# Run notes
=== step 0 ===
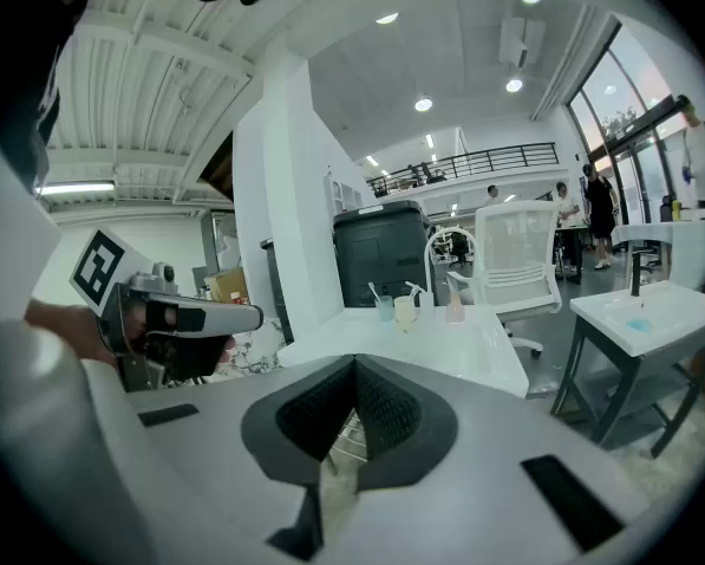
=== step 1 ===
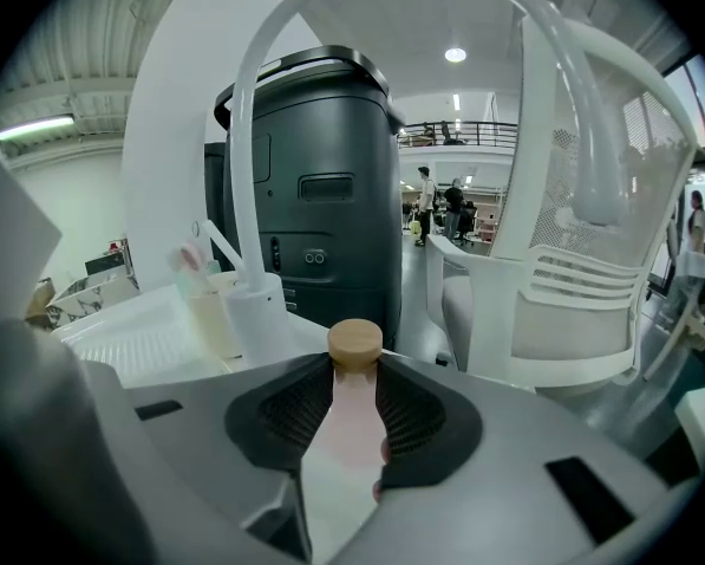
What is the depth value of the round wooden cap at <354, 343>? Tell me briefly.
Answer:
Estimated at 0.10m.
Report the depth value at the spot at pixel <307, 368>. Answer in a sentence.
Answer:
I'd say 0.09m.
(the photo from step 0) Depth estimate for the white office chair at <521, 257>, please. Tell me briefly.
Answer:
0.64m or so.
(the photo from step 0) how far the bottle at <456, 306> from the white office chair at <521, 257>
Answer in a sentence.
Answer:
I get 0.46m.
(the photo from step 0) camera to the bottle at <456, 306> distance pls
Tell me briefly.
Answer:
Close to 0.62m.
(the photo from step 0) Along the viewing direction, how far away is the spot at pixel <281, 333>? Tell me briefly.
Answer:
Estimated at 0.99m.
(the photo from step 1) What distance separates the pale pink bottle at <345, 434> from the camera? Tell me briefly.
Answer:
Approximately 0.11m.
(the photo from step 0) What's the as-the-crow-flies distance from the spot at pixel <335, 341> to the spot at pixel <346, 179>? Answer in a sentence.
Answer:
That's roughly 2.83m.
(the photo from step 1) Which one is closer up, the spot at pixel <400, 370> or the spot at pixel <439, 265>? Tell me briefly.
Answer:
Looks like the spot at pixel <400, 370>.
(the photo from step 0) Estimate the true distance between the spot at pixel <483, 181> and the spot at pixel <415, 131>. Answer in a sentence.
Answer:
I get 2.52m.
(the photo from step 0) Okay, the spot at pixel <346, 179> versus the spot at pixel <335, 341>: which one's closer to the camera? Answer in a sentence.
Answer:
I'd say the spot at pixel <335, 341>.
